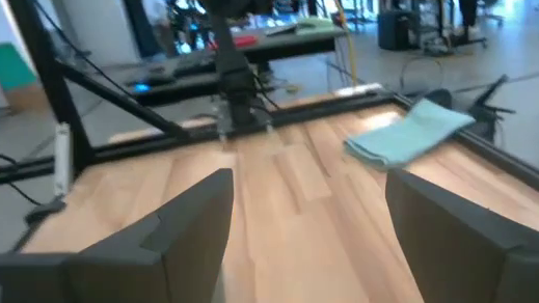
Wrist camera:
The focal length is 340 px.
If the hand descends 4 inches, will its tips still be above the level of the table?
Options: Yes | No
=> Yes
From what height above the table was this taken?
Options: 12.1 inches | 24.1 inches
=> 12.1 inches
